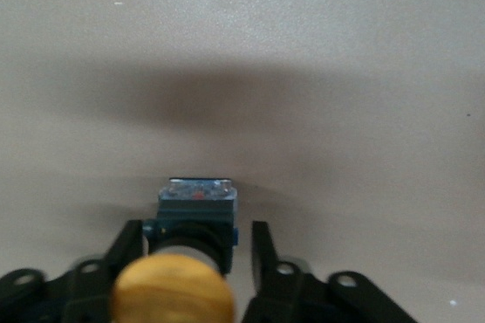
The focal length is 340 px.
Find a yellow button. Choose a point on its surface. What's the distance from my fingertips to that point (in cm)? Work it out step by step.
Where the fingertips would meet: at (199, 240), depth ≈ 16.4 cm
Yellow button: at (172, 300), depth ≈ 10.0 cm
Ahead = object depth − fingertip depth = 10.0 − 16.4 = -6.4 cm
Right of the fingertips ≈ -0.4 cm
Down from the fingertips ≈ -0.5 cm
Distance = √(ahead² + right² + down²) = √((-6.4)² + (-0.4)² + (-0.5)²) = 6.4 cm
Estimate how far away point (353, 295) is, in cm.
10.0
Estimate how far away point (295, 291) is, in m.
0.104
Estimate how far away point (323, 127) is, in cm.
16.9
